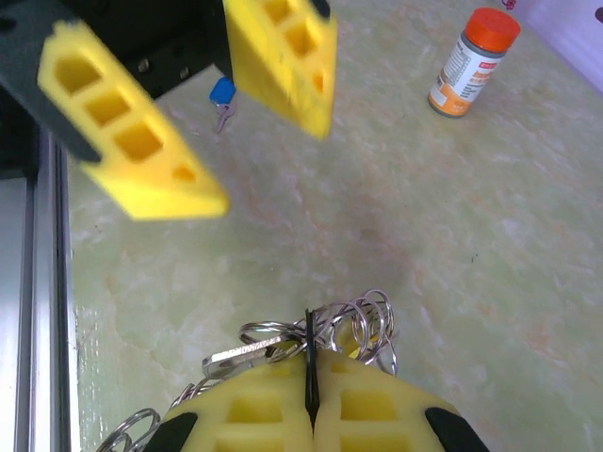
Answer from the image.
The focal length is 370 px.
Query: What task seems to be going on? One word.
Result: Grasping
Query: I'm checking: the blue key seen at (222, 94) further than 600 millimeters from the camera?
Result: No.
Query: What's the range from the camera to the surface at (321, 355)? In millimeters, please. Just the number.
Result: 87
Query: The surface at (449, 211) or the surface at (463, 312): which one is farther away from the camera?
Result: surface at (449, 211)
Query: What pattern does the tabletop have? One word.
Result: Marbled
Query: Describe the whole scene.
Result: Yellow gripper fingers are seen over a pale green and beige marbled surface, with a cluster of shiny metal rings by the fingers at the bottom. A key with a blue head lies near the top left, and a bottle with an orange-red cap and a white and orange label is at the top right. Part of a light purple object shows in the top right corner, and a metal frame or rail runs along the left edge.
